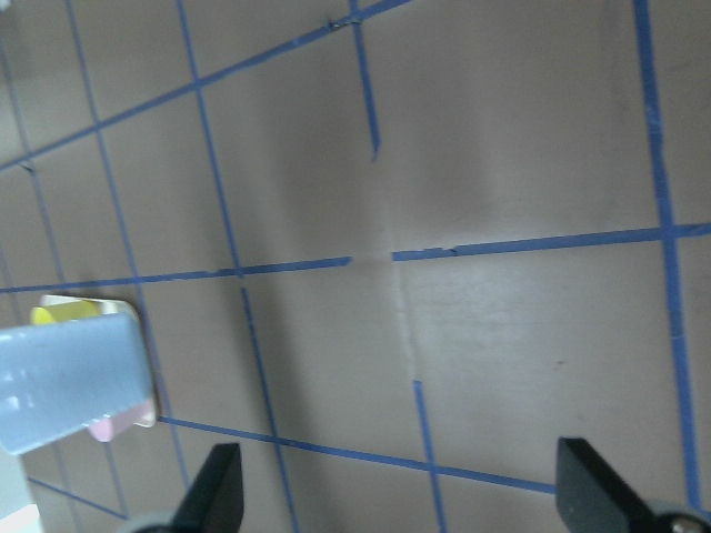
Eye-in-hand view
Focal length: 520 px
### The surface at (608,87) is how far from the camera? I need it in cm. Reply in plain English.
Estimated at 40.1 centimetres.

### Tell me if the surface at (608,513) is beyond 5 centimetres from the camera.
yes

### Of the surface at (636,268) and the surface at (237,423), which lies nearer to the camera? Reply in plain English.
The closer one is the surface at (636,268).

